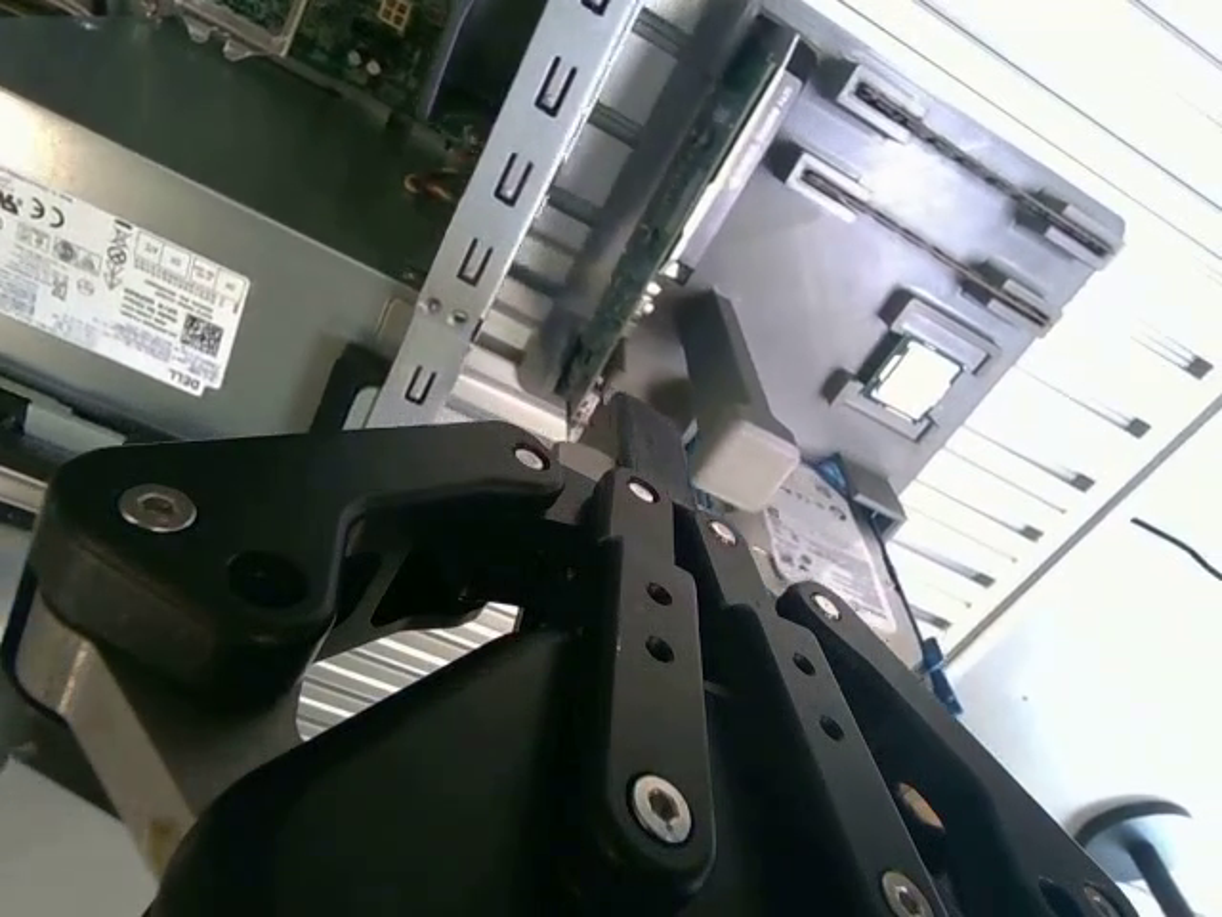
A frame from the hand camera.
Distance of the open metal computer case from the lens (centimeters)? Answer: 33.8 cm.
